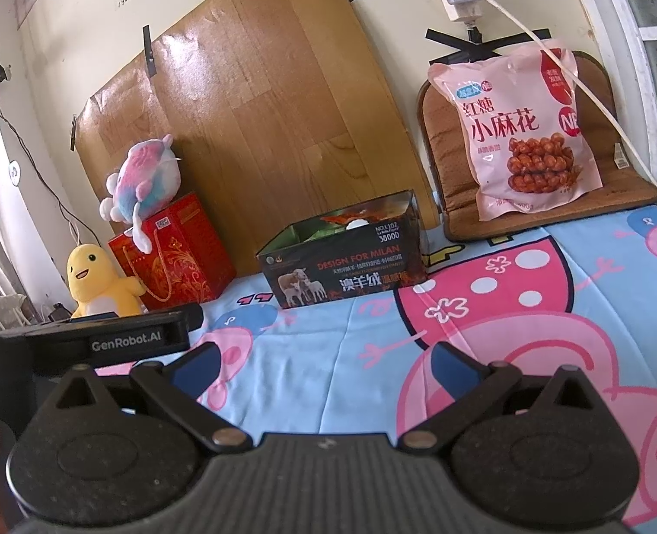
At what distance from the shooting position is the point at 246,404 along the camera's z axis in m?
0.280

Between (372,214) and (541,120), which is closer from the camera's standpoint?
(541,120)

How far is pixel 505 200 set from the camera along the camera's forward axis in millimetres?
399

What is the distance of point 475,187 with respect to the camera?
1.546ft

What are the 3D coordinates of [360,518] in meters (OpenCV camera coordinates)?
(0.005, 0.037, 0.037)

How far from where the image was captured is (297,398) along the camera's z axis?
0.872ft

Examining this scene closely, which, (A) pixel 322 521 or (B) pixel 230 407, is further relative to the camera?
(B) pixel 230 407

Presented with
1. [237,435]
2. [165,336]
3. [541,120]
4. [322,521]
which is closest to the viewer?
[322,521]

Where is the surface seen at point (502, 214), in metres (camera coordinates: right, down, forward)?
(0.247, -0.074, 0.405)

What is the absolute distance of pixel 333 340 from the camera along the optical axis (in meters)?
0.322

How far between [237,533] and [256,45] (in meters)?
0.574

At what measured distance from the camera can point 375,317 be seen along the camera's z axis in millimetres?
329

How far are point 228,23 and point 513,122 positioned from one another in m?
0.475

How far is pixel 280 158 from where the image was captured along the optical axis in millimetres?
530

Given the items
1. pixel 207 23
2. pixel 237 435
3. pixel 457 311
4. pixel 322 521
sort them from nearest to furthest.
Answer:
pixel 322 521 → pixel 237 435 → pixel 457 311 → pixel 207 23

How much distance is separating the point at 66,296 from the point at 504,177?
1.037 metres

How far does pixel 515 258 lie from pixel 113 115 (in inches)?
31.32

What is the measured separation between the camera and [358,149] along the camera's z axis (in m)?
0.496

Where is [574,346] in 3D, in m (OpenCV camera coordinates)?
(0.182, 0.058, 0.182)

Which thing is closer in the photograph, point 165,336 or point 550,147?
point 165,336

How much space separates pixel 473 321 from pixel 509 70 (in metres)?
0.332

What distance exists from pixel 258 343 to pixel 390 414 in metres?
0.205

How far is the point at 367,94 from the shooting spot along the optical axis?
439 mm
